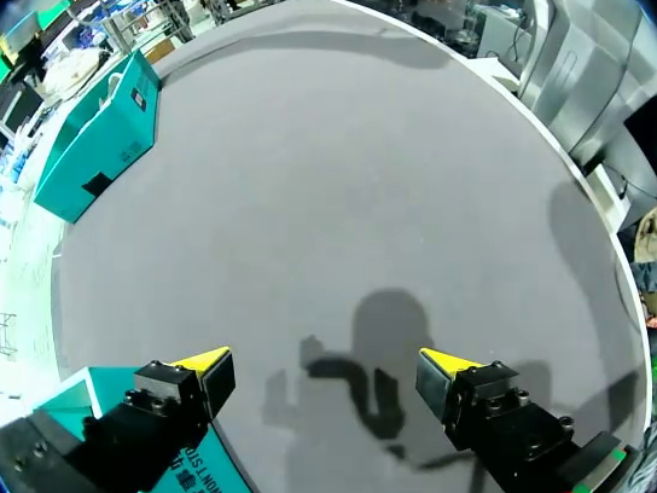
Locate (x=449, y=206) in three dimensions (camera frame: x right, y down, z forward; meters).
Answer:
(0.137, -0.047, 0.265)

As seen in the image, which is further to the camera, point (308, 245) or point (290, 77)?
point (290, 77)

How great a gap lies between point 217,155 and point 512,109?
1.615 ft

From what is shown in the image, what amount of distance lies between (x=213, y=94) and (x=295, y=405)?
533 mm

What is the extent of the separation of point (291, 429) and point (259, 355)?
85 millimetres

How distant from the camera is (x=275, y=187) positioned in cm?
30.1

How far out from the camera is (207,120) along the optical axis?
0.375 m

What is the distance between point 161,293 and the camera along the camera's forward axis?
0.911 feet

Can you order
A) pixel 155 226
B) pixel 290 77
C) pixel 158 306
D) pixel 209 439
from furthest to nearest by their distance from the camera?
1. pixel 290 77
2. pixel 155 226
3. pixel 158 306
4. pixel 209 439

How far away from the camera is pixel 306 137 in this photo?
323 mm

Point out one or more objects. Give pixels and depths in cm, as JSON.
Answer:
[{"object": "dark table", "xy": [323, 154], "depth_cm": 30.9}]

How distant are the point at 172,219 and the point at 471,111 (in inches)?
18.61

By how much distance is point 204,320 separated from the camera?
0.258 m

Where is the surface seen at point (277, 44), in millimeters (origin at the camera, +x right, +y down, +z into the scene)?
(-123, -475, 450)

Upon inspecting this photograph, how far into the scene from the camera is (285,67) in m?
0.400

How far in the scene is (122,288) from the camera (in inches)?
11.45

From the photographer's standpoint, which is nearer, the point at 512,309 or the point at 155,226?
the point at 512,309

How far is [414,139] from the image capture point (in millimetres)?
301
